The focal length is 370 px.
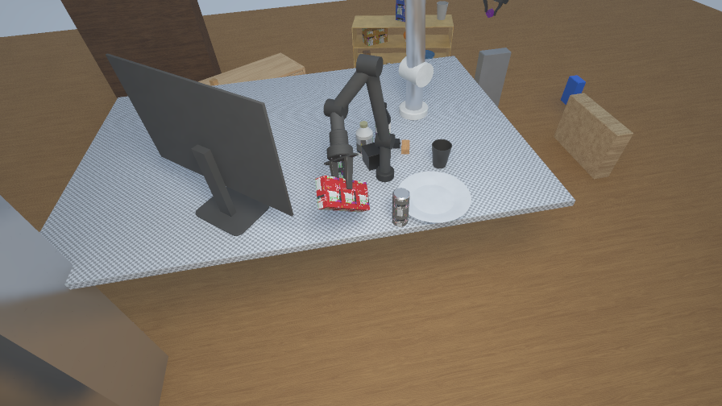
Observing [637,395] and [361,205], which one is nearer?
[361,205]

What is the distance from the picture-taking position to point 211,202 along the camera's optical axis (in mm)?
1311

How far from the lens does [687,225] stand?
2058mm

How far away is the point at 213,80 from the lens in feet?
7.499

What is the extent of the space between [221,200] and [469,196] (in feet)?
2.725

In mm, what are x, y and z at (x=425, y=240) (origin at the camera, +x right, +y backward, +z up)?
(361, -2067, -211)

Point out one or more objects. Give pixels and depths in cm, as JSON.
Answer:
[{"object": "bottle", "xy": [363, 136], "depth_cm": 140.0}, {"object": "can", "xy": [400, 207], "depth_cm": 113.2}, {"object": "plate", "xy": [436, 196], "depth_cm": 128.8}, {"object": "box", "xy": [341, 196], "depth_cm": 99.6}]

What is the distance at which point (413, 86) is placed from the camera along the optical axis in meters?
1.547

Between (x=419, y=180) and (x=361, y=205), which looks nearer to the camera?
(x=361, y=205)

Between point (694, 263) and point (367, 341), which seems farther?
point (694, 263)

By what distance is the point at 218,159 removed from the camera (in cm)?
109.2

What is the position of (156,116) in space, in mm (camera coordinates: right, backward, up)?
(-629, -1129, 267)

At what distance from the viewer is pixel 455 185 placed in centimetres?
130.9

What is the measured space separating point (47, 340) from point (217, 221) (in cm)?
54.5

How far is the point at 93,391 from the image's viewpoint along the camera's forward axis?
1.166 meters

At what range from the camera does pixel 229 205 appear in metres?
1.229

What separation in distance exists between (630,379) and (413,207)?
1200 millimetres

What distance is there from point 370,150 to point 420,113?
37.6 centimetres
